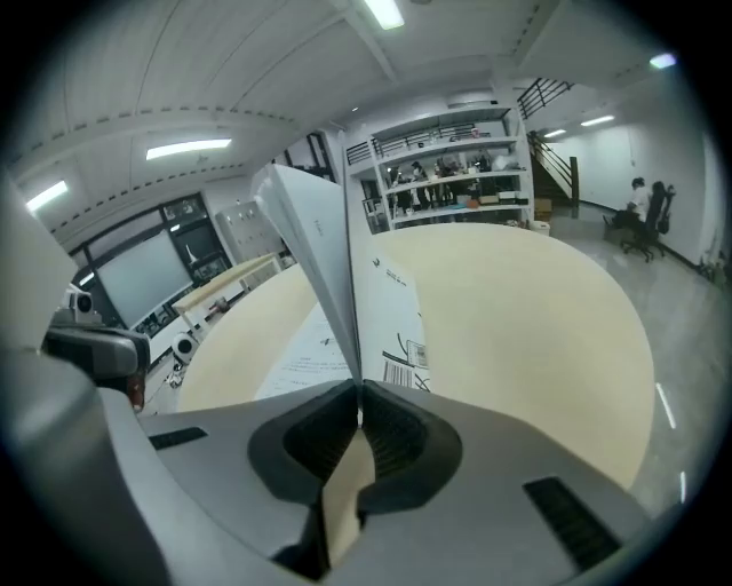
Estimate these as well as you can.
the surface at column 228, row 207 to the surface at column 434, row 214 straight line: 3.87 m
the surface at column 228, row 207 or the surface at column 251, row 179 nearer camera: the surface at column 228, row 207
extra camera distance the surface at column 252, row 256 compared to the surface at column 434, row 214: 1.30 m
